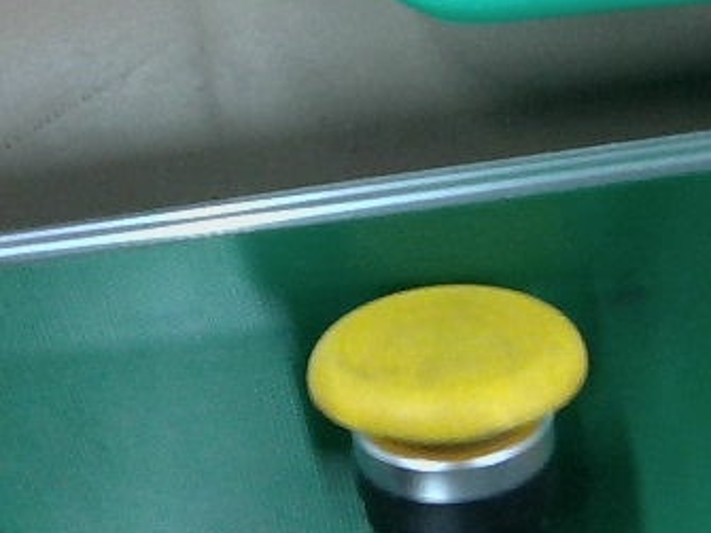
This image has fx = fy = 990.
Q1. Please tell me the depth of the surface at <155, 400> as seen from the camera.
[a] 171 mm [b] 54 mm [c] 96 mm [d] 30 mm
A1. [a]

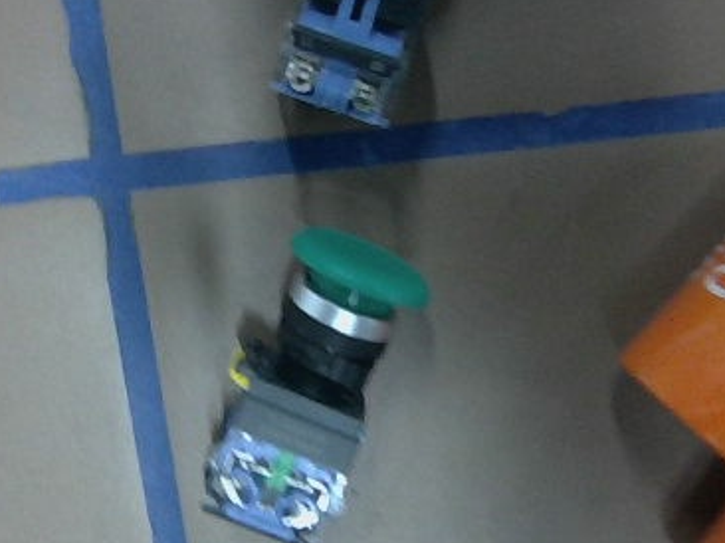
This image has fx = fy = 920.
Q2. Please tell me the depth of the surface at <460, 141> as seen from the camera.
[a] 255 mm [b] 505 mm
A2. [a]

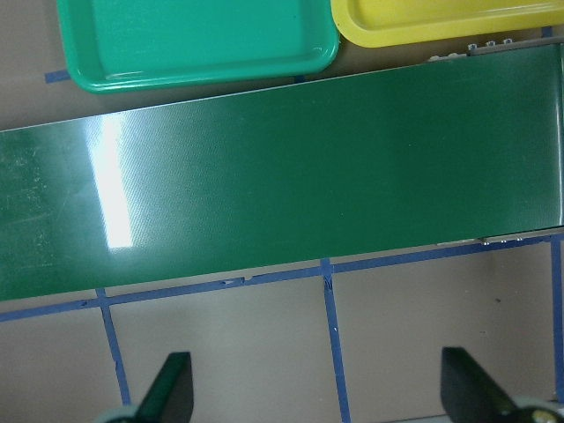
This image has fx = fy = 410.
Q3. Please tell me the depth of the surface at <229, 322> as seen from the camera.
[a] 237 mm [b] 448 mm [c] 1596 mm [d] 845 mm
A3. [b]

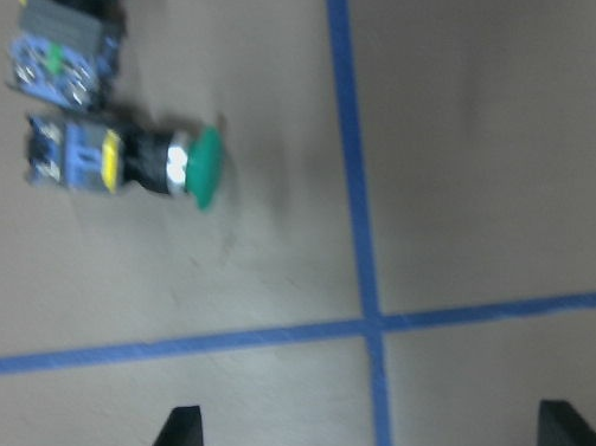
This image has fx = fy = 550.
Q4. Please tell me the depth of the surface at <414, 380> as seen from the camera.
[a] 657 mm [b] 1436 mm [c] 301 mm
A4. [c]

